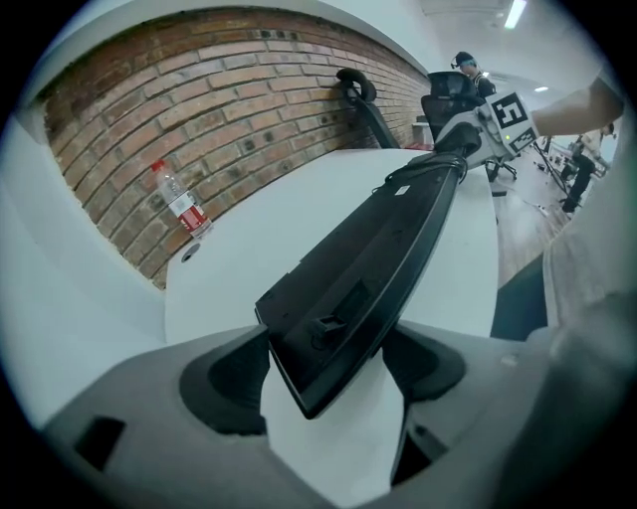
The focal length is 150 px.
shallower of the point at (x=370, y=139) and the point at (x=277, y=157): The point at (x=277, y=157)
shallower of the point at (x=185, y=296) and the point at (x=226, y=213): The point at (x=185, y=296)
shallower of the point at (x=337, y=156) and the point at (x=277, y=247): The point at (x=277, y=247)
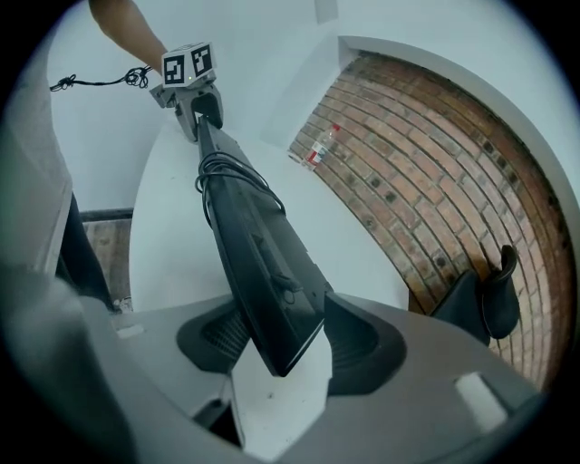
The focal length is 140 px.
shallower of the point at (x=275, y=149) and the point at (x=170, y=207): The point at (x=170, y=207)
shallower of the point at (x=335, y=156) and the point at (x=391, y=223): The point at (x=391, y=223)
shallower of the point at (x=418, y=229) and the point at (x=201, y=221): The point at (x=201, y=221)
